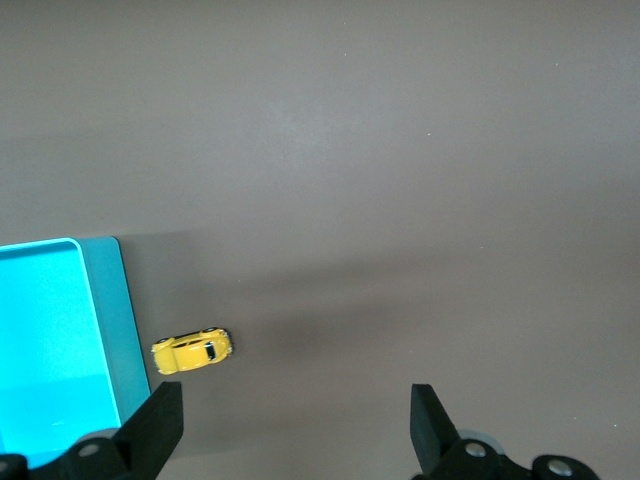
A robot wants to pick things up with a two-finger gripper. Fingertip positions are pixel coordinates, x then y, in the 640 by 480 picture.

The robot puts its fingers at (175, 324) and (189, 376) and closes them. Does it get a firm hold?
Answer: Yes

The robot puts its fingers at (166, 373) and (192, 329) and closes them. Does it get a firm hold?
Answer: No

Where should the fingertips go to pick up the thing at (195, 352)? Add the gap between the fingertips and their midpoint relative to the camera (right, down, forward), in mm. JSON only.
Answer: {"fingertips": [[180, 324], [212, 368]], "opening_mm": 77, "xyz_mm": [-178, 144, 545]}

